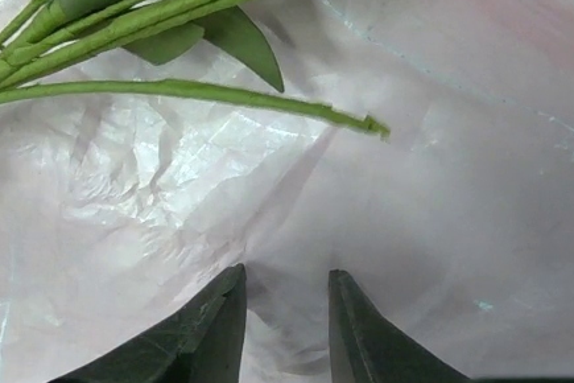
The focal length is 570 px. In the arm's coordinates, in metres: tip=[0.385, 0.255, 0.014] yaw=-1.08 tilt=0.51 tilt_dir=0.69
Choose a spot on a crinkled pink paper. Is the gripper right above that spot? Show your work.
Crinkled pink paper: pixel (67, 214)
Where the gripper would land: (285, 274)
Offset right in the image ~ -0.056 m
Offset up in the image ~ 0.016 m
Image right, in the arm's axes = (cos(yaw), sin(yaw)) = (cos(-1.08), sin(-1.08)) = (0.471, -0.882)
Image up, in the arm's axes = (-sin(yaw), cos(yaw)) = (0.882, 0.471)
Move = offset right * image right + offset up * image up = -0.056 * (0.471, -0.882) + 0.016 * (0.882, 0.471) = (-0.012, 0.057) m
Goal = tip + move = (0.385, 0.255) + (-0.012, 0.057) = (0.373, 0.312) m
Distance to move = sqrt((-0.012)**2 + 0.057**2) = 0.058 m
Lined up (within 0.02 m)? 0.058 >= 0.02, so no
